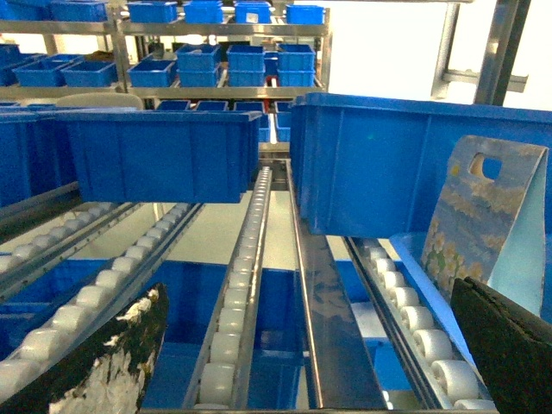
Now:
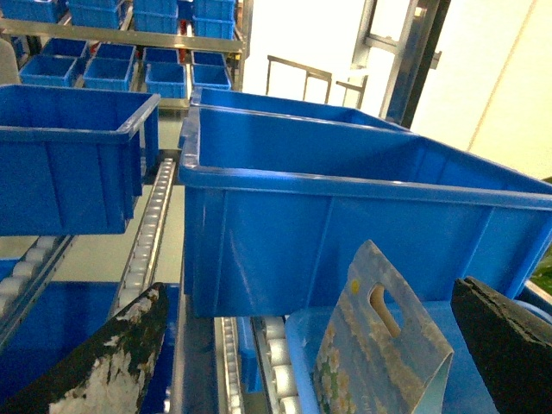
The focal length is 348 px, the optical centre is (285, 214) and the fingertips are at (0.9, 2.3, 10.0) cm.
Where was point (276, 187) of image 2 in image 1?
[382, 105]
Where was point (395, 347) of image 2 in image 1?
[496, 184]
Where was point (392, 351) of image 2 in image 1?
[494, 190]
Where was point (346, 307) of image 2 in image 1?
[448, 194]
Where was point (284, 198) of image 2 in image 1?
[388, 118]
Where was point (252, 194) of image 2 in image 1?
[361, 112]
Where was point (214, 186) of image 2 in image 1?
[333, 104]
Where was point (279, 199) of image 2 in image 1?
[384, 119]
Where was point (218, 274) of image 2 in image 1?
[332, 191]
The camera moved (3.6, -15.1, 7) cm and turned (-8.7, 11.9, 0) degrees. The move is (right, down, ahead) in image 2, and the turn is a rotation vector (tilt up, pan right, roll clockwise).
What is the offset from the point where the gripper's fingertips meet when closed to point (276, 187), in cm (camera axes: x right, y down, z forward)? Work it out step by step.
Match in image 1: (382, 105)
Lens distortion: small
Corrected for the turn = (382, 105) rotated by (8.7, -11.9, 0) degrees = (311, 49)
Parallax in y = 49 − 187 = -138 px
Pixels from centre = 49 − 214 = -165 px
Depth = (focal length × move down − pixels from centre × move ahead) ÷ parallax = (348 × (-15.1) − (-165) × 7) ÷ (-138) = (-5254.8 − (-1155)) ÷ (-138) = -4099.8 ÷ (-138) = 29.7 cm
Right of the camera = (x − centre x) × depth ÷ focal length = (276 − 285) × 29.7 ÷ 348 = -0.8 cm
Down from the camera = (y − centre y) × depth ÷ focal length = (187 − 214) × 29.7 ÷ 348 = -2.3 cm
From the fingertips = (right, down, depth) − fingertips = (-0.8, -2.3, 29.7) − (0.9, 2.3, 10.0) = (-1.7, -4.6, 19.7) cm
Between the fingers? no
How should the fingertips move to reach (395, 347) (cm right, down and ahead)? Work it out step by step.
Match in image 1: (496, 184)
Lens distortion: small
Corrected for the turn = (496, 184) rotated by (8.7, -11.9, 0) degrees = (411, 135)
Parallax in y = 135 − 347 = -212 px
Pixels from centre = 135 − 214 = -79 px
Depth = (focal length × move down − pixels from centre × move ahead) ÷ parallax = (348 × (-15.1) − (-79) × 7) ÷ (-212) = (-5254.8 − (-553)) ÷ (-212) = -4701.8 ÷ (-212) = 22.2 cm
Right of the camera = (x − centre x) × depth ÷ focal length = (395 − 285) × 22.2 ÷ 348 = 7.0 cm
Down from the camera = (y − centre y) × depth ÷ focal length = (347 − 214) × 22.2 ÷ 348 = 8.5 cm
From the fingertips = (right, down, depth) − fingertips = (7.0, 8.5, 22.2) − (0.9, 2.3, 10.0) = (6.1, 6.2, 12.2) cm
Between the fingers? no
